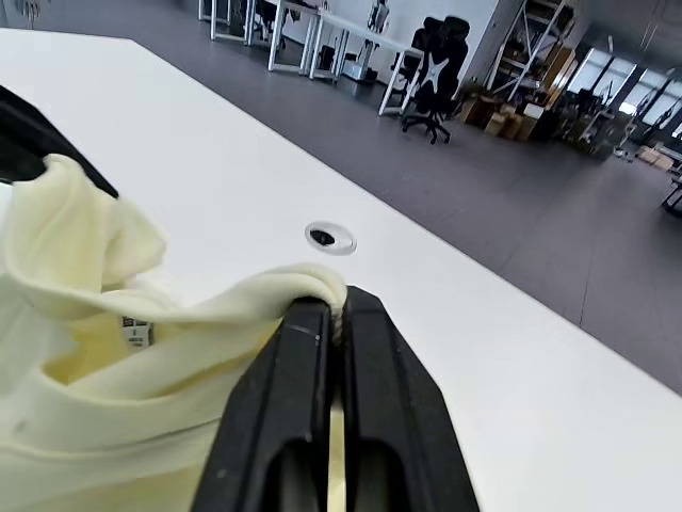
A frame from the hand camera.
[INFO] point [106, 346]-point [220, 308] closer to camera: point [220, 308]
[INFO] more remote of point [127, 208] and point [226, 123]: point [226, 123]
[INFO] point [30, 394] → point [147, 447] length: 46 millimeters
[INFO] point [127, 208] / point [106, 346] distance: 72 millimeters
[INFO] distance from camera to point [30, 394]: 113 millimeters
